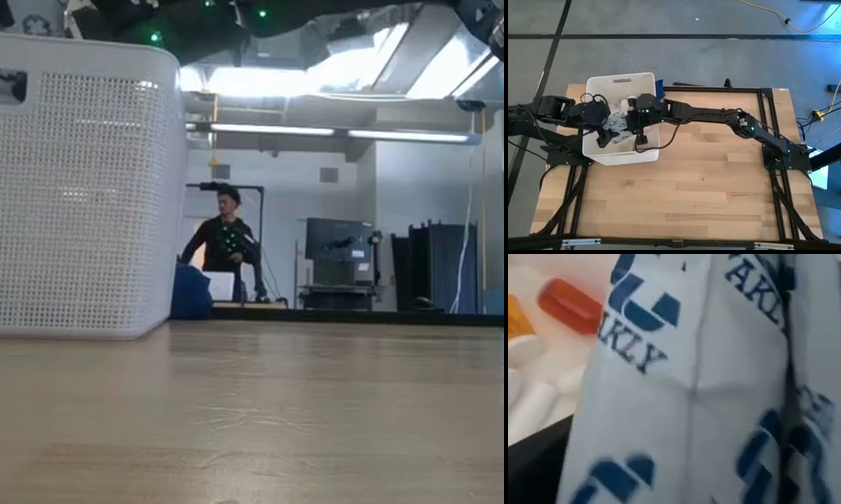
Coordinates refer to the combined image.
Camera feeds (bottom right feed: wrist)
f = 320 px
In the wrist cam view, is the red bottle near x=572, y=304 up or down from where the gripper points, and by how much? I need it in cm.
Up: 0.3 cm

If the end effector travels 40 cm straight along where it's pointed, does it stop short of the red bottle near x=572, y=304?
No

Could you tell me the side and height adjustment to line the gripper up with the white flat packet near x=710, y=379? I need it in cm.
Right: 0.2 cm, up: 3.2 cm

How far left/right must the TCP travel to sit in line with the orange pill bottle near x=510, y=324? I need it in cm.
Left: 16.8 cm

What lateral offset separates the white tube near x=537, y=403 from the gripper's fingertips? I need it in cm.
Left: 13.3 cm

